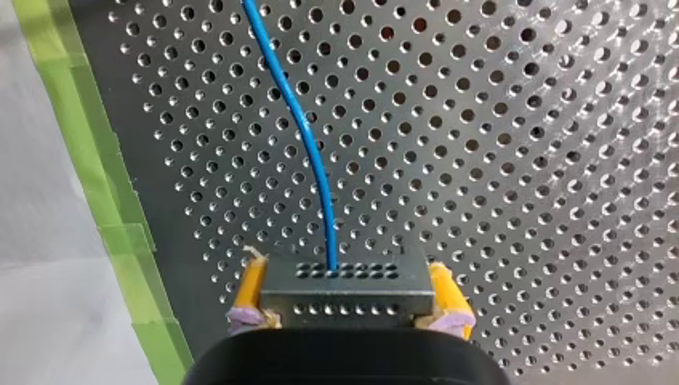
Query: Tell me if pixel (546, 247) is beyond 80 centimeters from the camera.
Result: nope
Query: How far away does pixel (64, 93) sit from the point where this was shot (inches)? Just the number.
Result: 13.4
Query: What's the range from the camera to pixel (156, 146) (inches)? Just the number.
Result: 13.7
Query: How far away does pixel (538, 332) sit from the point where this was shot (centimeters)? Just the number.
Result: 36.4
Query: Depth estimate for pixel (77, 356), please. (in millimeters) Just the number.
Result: 448
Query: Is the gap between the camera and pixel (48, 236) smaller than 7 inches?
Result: nope
